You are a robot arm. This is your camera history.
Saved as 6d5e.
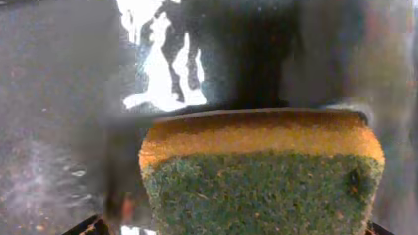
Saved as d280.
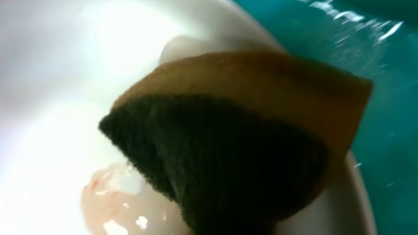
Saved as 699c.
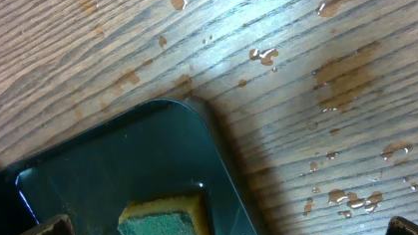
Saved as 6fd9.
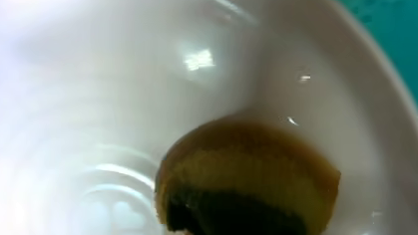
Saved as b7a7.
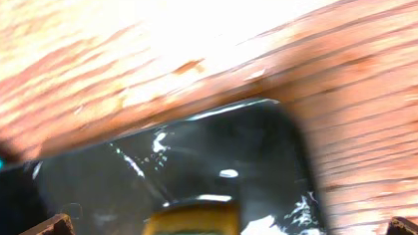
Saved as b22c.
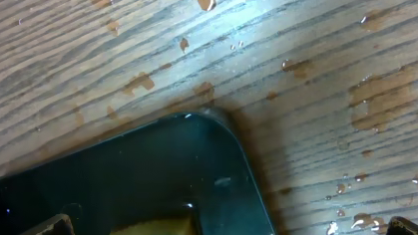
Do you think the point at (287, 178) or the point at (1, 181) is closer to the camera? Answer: the point at (287, 178)
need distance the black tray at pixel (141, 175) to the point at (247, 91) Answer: about 3.4 inches
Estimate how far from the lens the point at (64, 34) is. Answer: about 7.8 inches
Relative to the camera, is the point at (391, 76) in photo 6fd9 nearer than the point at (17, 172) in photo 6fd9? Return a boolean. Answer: true
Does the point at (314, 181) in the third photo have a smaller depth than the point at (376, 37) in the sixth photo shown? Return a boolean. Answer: false
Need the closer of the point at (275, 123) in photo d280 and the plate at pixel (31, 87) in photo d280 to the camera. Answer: the point at (275, 123) in photo d280
